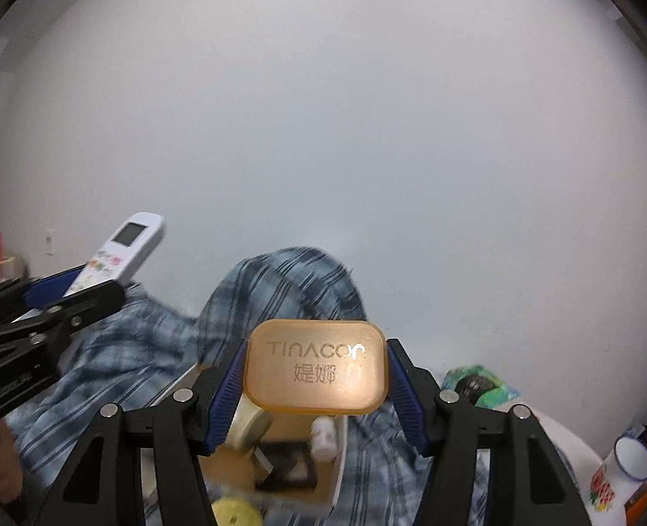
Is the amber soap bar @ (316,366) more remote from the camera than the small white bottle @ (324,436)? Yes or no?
No.
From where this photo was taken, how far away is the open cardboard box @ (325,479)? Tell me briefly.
Somewhere near 23.0cm.
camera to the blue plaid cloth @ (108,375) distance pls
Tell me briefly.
Approximately 29.7cm.
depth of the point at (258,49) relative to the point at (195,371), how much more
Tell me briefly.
6.2cm, approximately.
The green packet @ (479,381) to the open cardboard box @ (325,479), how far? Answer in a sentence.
It's about 31.6cm.
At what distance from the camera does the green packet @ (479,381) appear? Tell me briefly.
About 38.3cm.
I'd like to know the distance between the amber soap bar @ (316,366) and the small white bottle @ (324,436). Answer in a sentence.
My estimate is 24.4cm.
